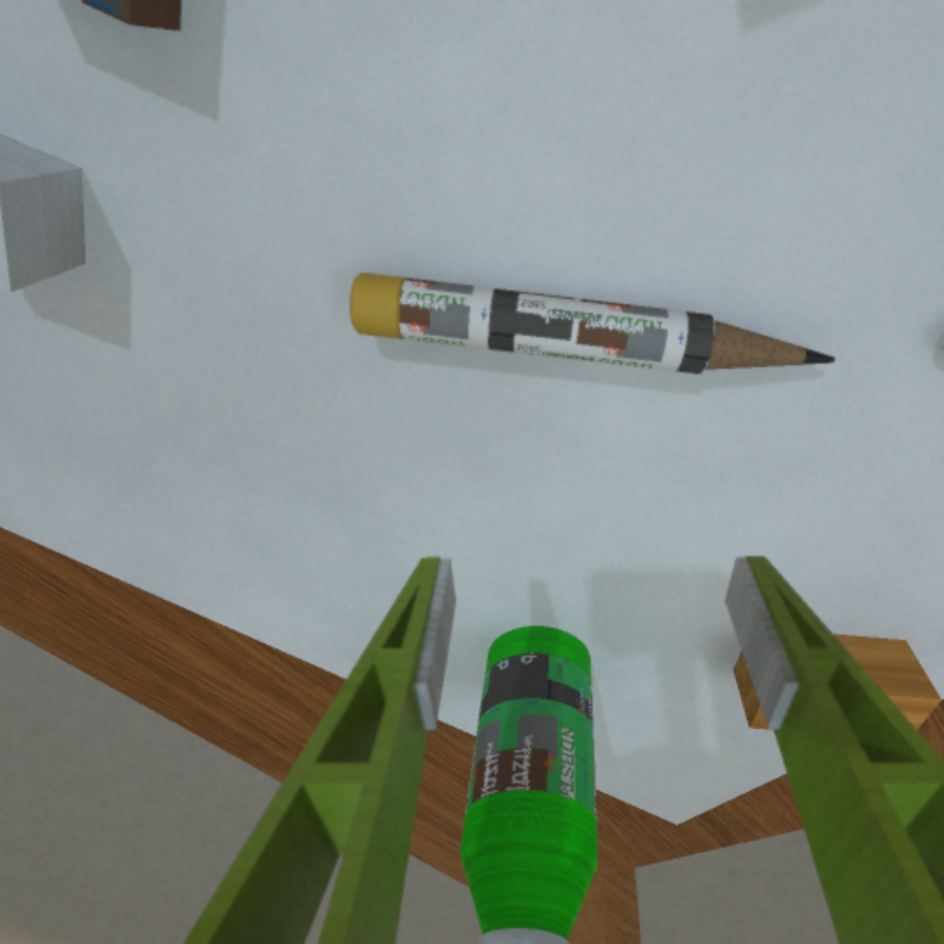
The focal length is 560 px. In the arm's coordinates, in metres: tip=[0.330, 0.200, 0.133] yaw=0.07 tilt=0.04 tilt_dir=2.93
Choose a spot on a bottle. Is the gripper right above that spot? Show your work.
Bottle: pixel (532, 789)
Where the gripper would land: (583, 399)
Error right in the image ≈ -0.015 m
Error up in the image ≈ -0.115 m
Image right, in the arm's axes = (cos(yaw), sin(yaw)) = (cos(0.07), sin(0.07)) = (0.998, 0.070)
Image up, in the arm's axes = (-sin(yaw), cos(yaw)) = (-0.070, 0.998)
Move = error right * image right + error up * image up = -0.015 * (0.998, 0.070) + (-0.115) * (-0.070, 0.998) = (-0.007, -0.116) m
Target = tip + move = (0.330, 0.200) + (-0.007, -0.116) = (0.323, 0.084) m
Distance to move = sqrt((-0.007)^2 + (-0.116)^2) = 0.116 m
Lined up (within 0.02 m)? 0.116 >= 0.02, so no
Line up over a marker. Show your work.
Marker: pixel (562, 327)
Where the gripper would land: (583, 399)
Error right in the image ≈ -0.008 m
Error up in the image ≈ 0.032 m
Image right, in the arm's axes = (cos(yaw), sin(yaw)) = (cos(0.07), sin(0.07)) = (0.998, 0.070)
Image up, in the arm's axes = (-sin(yaw), cos(yaw)) = (-0.070, 0.998)
Move = error right * image right + error up * image up = -0.008 * (0.998, 0.070) + 0.032 * (-0.070, 0.998) = (-0.010, 0.031) m
Target = tip + move = (0.330, 0.200) + (-0.010, 0.031) = (0.320, 0.231) m
Distance to move = sqrt((-0.010)^2 + 0.031^2) = 0.033 m
Lined up already (within 0.02 m)? 0.033 >= 0.02, so no
